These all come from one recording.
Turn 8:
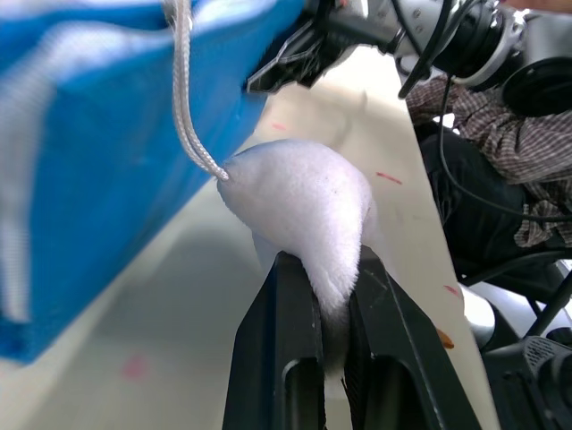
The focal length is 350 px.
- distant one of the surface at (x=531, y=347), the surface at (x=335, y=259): The surface at (x=531, y=347).
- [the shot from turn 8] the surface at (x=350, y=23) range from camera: 198 millimeters.
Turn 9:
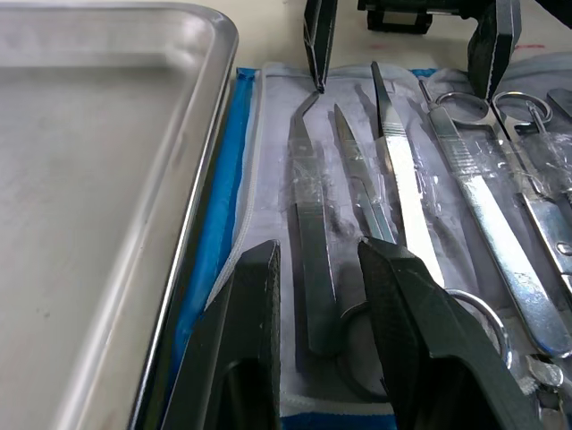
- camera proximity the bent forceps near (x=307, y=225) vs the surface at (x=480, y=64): The bent forceps near (x=307, y=225).
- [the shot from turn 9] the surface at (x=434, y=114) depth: 154 millimeters.
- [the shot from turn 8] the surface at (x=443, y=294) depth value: 195 millimeters.
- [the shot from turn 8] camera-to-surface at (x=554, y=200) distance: 788 millimeters.
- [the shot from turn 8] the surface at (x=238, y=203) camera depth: 88 millimeters.
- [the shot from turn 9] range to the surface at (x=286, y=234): 117 millimeters.
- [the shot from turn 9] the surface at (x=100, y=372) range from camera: 76 millimeters.
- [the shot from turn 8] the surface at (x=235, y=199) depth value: 88 millimeters.
